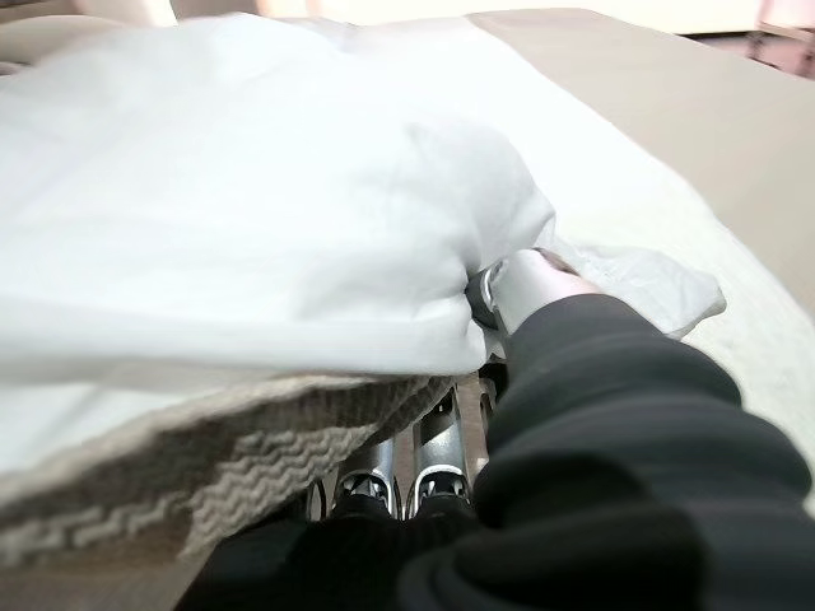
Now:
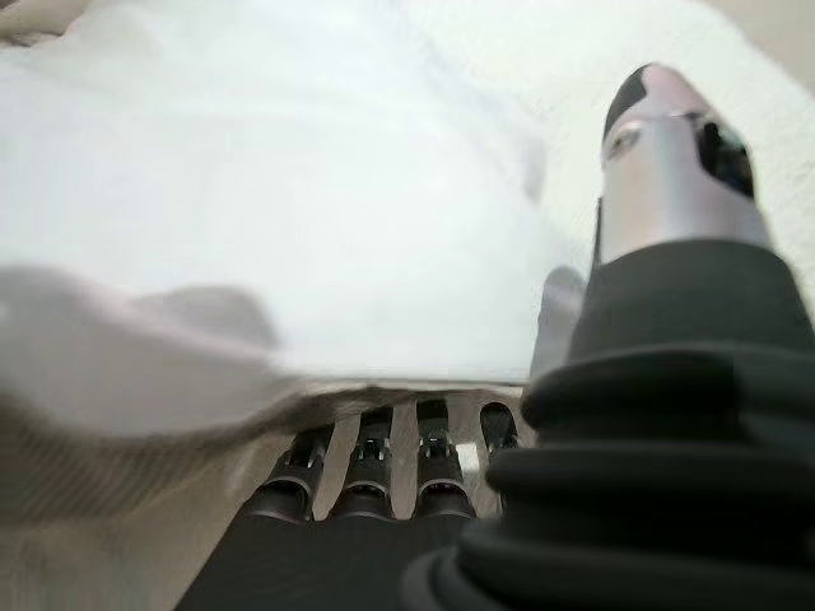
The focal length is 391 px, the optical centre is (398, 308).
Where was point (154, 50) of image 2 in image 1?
out of view
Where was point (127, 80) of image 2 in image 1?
out of view
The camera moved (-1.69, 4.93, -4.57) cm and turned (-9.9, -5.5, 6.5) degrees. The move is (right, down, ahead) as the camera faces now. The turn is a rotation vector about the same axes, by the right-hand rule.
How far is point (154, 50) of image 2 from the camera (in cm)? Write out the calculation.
Match in image 1: out of view, so can't triangulate
Estimated depth ≈ 17.2 cm
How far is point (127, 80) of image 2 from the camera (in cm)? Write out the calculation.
Match in image 1: out of view, so can't triangulate
Estimated depth ≈ 17.0 cm
